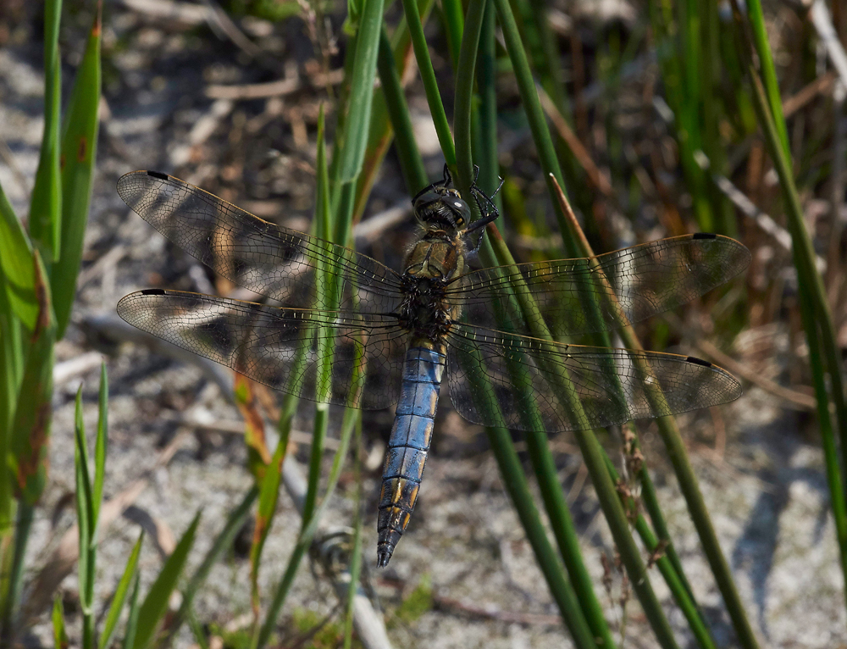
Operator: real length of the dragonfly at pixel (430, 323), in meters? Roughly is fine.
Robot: Around 0.08 meters
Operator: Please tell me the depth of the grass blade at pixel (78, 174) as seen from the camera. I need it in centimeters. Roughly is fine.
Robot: Around 13 centimeters
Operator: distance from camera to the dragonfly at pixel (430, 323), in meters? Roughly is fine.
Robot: Around 0.13 meters
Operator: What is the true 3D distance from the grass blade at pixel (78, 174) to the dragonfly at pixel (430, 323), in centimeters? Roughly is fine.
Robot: Around 5 centimeters
